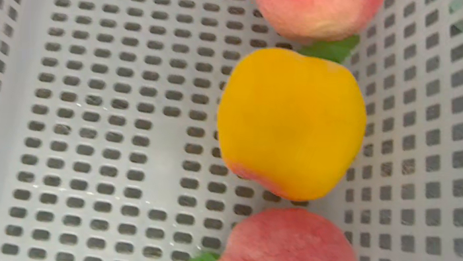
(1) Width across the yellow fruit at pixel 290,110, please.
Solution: 67mm
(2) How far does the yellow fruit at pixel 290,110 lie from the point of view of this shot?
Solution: 203mm
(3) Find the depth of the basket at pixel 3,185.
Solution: 262mm
